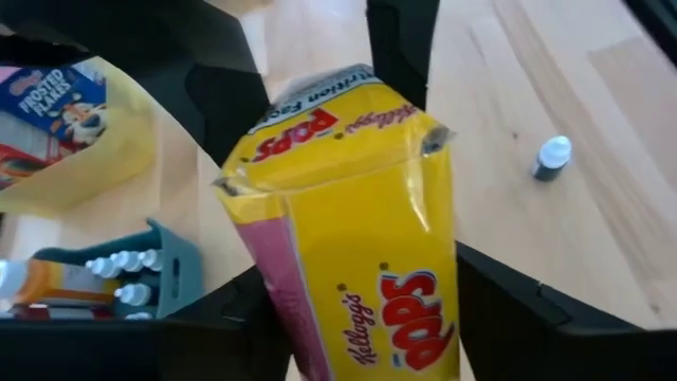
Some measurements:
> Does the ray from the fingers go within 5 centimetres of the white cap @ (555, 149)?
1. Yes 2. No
2
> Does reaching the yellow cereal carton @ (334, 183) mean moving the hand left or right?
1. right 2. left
2
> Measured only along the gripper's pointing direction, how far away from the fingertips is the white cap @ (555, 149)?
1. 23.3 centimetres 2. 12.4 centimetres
2
